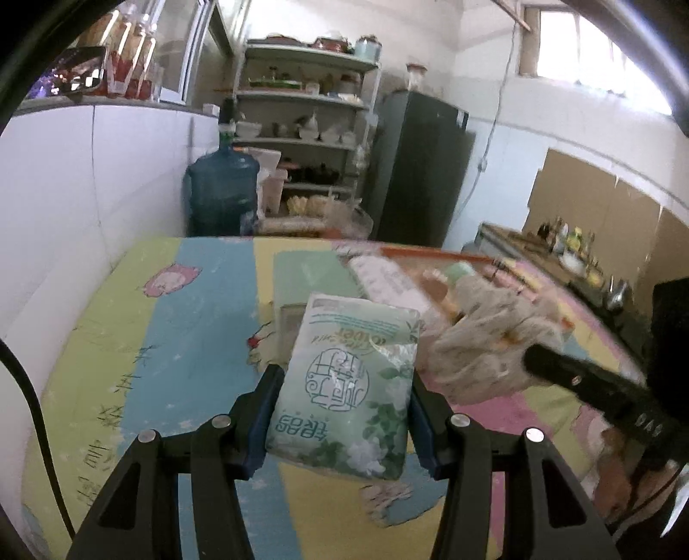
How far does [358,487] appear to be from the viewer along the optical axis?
149mm

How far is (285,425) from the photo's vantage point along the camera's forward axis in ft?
0.272

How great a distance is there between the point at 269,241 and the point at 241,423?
39.0 cm

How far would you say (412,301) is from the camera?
237 millimetres

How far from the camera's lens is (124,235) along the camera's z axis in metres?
0.353

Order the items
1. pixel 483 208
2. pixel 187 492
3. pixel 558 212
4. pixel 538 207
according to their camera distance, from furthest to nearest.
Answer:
pixel 483 208 → pixel 538 207 → pixel 558 212 → pixel 187 492

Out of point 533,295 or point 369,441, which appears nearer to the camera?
point 369,441

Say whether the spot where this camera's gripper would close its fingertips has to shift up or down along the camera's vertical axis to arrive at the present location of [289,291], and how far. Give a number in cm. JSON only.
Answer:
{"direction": "up", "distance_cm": 4.2}

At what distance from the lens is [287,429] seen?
0.082m

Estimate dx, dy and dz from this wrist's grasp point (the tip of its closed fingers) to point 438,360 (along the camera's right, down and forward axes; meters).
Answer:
(0.052, -0.003, 0.002)

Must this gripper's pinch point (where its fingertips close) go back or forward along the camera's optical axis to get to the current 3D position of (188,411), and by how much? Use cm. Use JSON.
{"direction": "forward", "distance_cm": 3.9}

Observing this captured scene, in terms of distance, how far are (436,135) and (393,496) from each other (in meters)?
2.131

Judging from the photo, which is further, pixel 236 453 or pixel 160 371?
pixel 160 371

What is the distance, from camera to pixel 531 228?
4.581 ft

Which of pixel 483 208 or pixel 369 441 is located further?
pixel 483 208

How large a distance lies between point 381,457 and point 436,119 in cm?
212.5

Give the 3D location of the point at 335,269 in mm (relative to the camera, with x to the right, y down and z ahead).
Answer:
(-6, -30, 246)

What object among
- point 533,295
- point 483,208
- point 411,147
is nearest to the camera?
point 533,295

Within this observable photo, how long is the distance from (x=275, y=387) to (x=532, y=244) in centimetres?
150.9

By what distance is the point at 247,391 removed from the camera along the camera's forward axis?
198mm

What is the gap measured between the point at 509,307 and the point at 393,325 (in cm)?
7.8

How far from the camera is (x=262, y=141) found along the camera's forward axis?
5.150 feet

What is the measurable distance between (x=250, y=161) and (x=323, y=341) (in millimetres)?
934

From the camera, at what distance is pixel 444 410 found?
0.082 metres

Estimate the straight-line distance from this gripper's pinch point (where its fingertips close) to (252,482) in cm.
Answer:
10.5

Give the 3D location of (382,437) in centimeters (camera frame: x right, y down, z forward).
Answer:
(1.4, 4.7, 8.1)

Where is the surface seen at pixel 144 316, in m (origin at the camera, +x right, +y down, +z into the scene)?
(-0.221, 0.017, 0.236)
